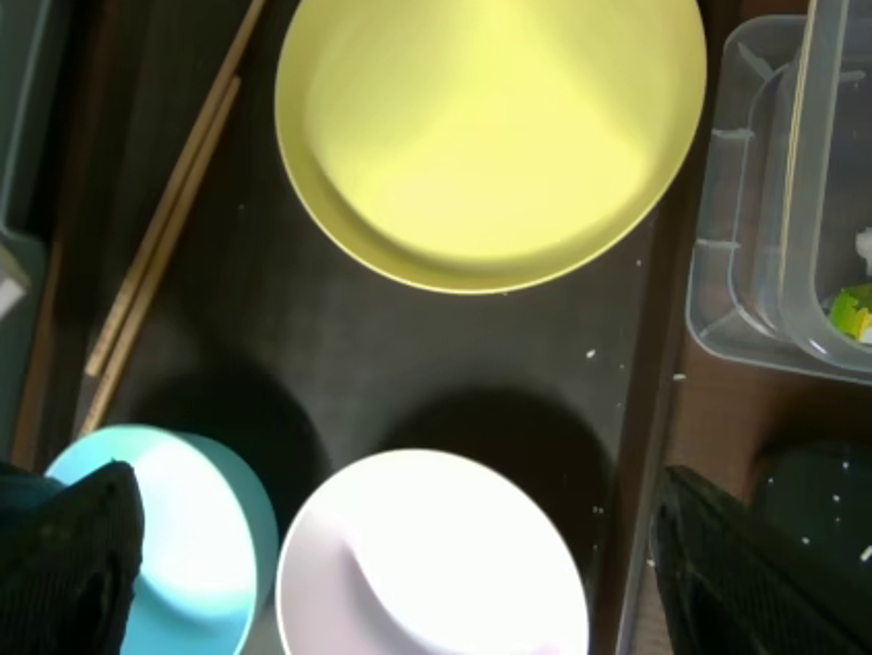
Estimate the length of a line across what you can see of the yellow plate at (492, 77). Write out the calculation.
True size ~ 18.4 cm
Edge pixels: (275, 102), (701, 102)
Apparent size = 701 - 275 = 426 px
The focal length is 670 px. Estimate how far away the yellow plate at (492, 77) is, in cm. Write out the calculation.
Distance = focal length * true size / apparent size = 670 * 18.4 / 426 = 28.9 cm
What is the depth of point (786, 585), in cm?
6.4
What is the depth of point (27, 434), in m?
0.367
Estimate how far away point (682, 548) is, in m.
0.086
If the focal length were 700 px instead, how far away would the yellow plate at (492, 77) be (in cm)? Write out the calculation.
Distance = focal length * true size / apparent size = 700 * 18.4 / 426 = 30.2 cm
